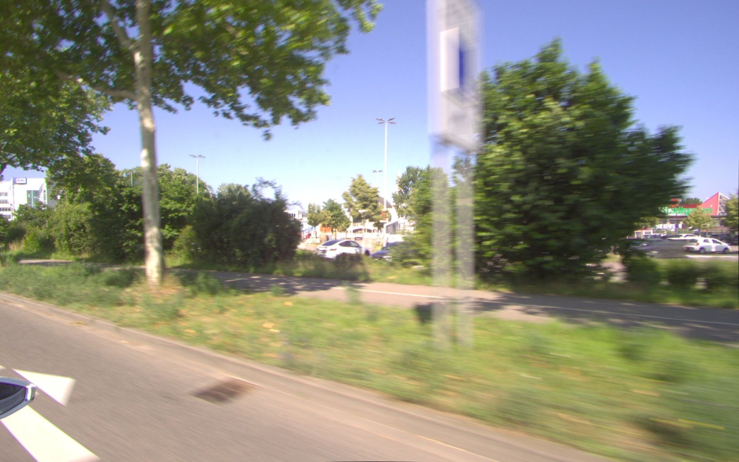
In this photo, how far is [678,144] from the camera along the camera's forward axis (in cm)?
1044

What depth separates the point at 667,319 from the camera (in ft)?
22.0

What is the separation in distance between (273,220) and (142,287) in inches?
320

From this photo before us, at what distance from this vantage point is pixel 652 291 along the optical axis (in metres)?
9.01

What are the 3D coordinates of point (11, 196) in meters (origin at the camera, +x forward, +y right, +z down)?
(67.95, -64.40, -7.16)

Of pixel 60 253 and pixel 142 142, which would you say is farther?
pixel 60 253

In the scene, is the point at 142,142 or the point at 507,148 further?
the point at 507,148

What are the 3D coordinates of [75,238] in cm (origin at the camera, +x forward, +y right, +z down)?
(2947, -2295, 7)

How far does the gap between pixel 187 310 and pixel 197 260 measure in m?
16.0

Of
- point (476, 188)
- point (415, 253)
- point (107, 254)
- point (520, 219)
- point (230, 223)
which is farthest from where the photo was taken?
point (107, 254)

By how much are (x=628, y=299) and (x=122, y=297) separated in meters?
11.4

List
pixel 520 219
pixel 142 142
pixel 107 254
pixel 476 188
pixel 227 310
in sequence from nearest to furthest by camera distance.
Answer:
1. pixel 227 310
2. pixel 142 142
3. pixel 520 219
4. pixel 476 188
5. pixel 107 254

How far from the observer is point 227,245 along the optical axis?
20.0m

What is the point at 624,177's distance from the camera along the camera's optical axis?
9.14m

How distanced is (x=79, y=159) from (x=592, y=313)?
26.0m

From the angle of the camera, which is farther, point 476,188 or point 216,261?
point 216,261

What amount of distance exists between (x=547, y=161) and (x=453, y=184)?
375cm

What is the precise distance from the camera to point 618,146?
9538 millimetres

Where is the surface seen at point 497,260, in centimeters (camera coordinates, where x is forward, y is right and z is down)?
(1136, 382, 64)

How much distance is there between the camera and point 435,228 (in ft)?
42.1

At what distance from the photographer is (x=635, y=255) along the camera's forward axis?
12441 millimetres

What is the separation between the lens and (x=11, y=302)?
880 centimetres

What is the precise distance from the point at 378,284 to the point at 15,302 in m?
9.13
